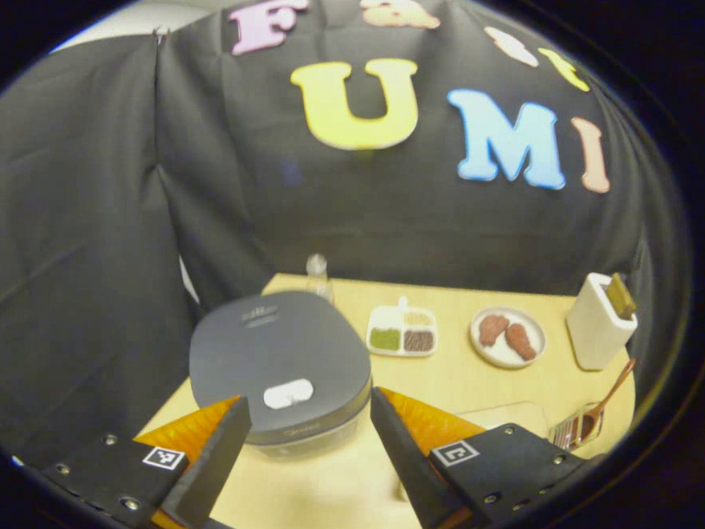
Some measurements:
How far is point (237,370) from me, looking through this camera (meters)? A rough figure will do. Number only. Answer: 0.30
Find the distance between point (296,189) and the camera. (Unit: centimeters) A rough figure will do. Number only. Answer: 74
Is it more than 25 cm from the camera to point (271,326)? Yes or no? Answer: yes
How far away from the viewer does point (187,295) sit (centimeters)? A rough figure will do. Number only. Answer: 85
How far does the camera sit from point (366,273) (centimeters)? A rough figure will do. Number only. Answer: 85
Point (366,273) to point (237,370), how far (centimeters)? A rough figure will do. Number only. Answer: 60
